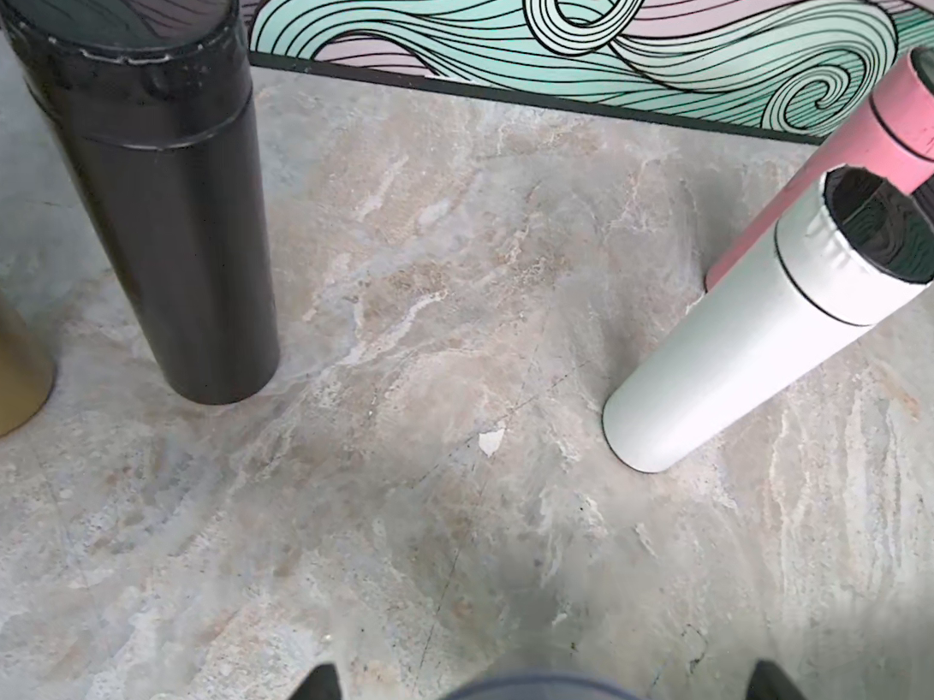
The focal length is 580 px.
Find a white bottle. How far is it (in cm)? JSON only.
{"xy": [843, 260], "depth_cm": 23.6}
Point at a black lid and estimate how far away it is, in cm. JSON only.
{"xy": [119, 3], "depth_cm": 16.6}
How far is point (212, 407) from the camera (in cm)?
34.1
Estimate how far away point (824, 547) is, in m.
0.44
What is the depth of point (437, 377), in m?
0.40
